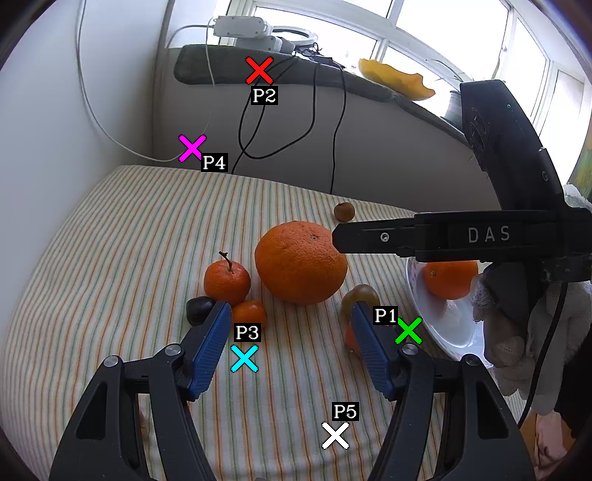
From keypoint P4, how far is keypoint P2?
19.9 cm
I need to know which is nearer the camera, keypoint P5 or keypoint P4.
Keypoint P5
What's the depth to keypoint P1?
19.0 cm
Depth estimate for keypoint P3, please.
14.3 cm
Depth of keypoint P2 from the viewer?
30.7 cm
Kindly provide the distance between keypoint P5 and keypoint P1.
12.4 cm
